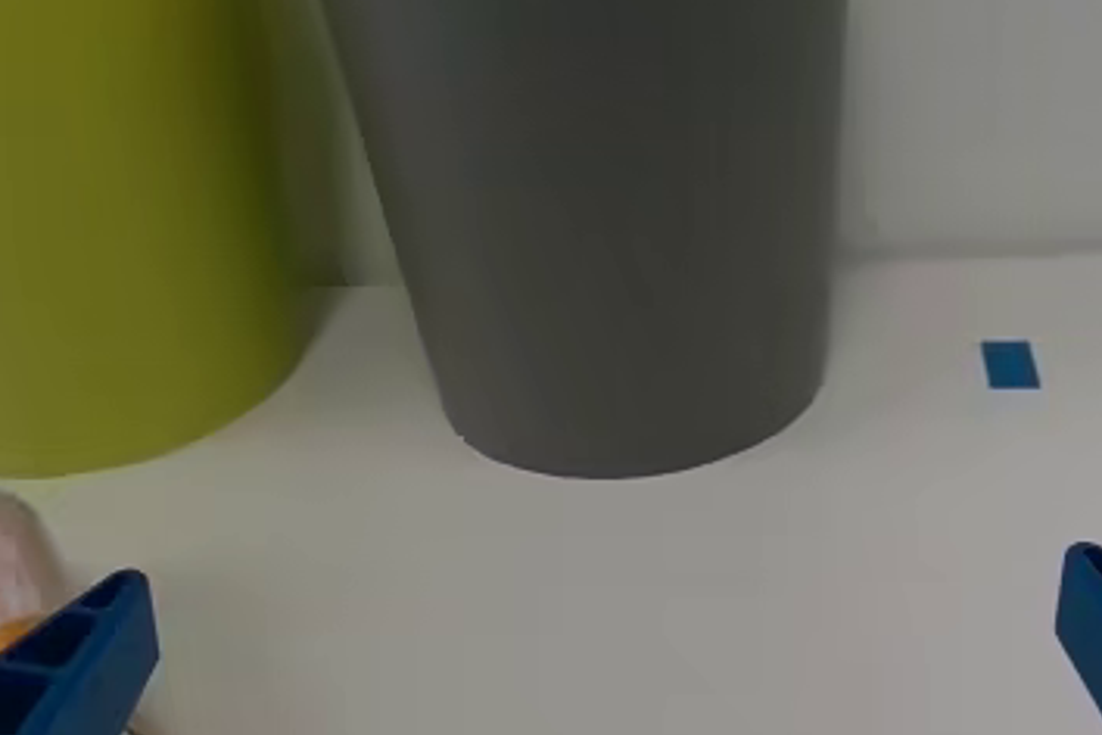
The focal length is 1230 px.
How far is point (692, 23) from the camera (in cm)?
36.1
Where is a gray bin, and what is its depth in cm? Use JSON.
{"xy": [599, 107], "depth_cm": 36.8}
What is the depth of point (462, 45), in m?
0.363
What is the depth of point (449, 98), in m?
0.375
